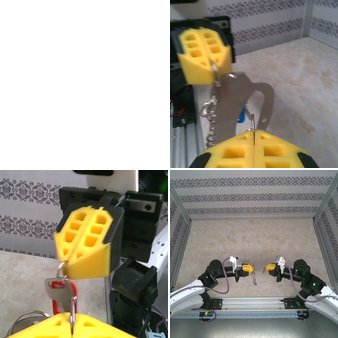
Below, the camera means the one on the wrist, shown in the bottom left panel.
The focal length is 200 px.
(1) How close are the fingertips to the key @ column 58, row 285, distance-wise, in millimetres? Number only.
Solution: 54
